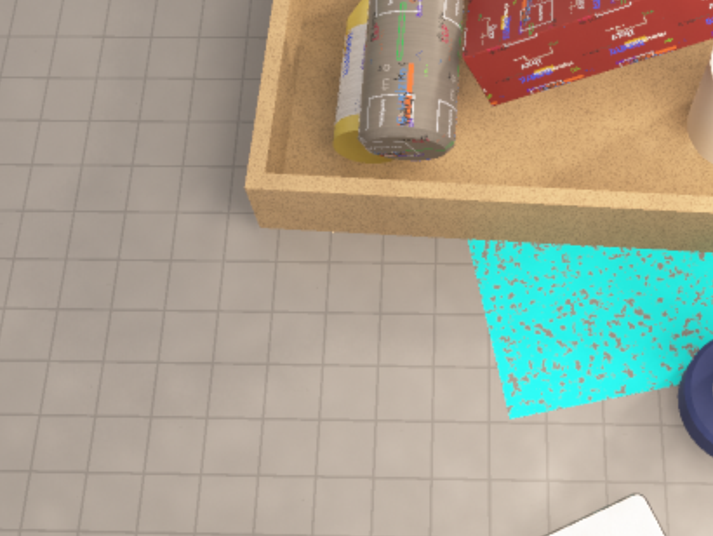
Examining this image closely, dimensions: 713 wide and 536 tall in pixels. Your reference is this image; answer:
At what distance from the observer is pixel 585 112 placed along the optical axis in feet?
3.088

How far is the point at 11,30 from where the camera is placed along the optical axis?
1.024 m

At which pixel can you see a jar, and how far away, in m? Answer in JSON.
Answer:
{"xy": [413, 58], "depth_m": 0.824}

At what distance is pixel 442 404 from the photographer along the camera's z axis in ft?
2.819

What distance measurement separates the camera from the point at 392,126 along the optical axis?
0.817 meters

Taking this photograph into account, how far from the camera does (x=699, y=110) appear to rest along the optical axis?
2.895ft

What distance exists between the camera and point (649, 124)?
0.932 metres
